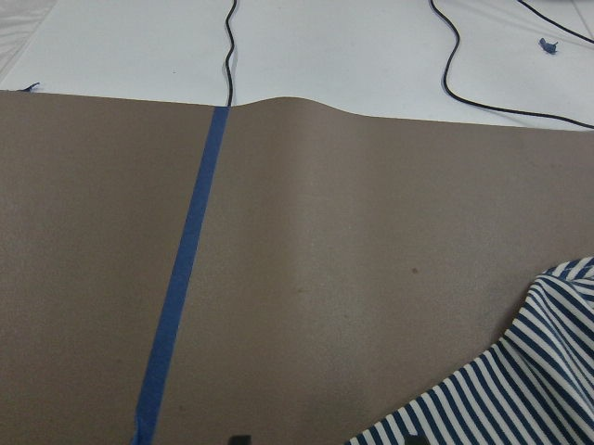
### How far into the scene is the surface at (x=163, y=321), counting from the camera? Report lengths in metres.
0.21 m

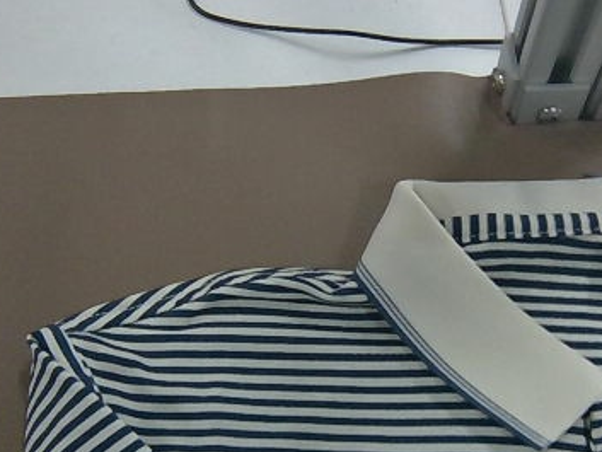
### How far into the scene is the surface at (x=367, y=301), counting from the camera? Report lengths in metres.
0.29 m

